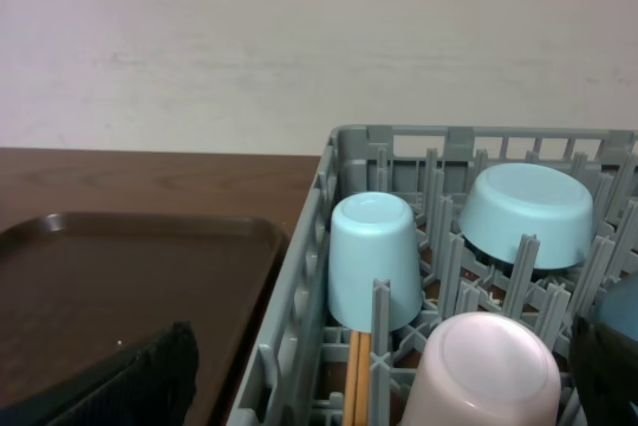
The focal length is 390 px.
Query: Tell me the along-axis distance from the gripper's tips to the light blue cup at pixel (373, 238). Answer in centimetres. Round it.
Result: 15 centimetres
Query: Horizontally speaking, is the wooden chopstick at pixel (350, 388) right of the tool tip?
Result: no
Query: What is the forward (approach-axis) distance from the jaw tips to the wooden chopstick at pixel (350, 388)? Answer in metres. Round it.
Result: 0.10 metres
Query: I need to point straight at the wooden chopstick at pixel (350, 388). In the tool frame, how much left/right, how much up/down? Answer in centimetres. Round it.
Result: left 2 centimetres / down 13 centimetres
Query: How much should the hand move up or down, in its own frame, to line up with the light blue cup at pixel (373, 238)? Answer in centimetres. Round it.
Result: down 5 centimetres
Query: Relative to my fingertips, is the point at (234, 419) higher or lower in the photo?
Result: lower
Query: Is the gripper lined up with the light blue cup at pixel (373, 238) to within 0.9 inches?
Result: no
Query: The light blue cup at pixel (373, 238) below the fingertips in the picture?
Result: no
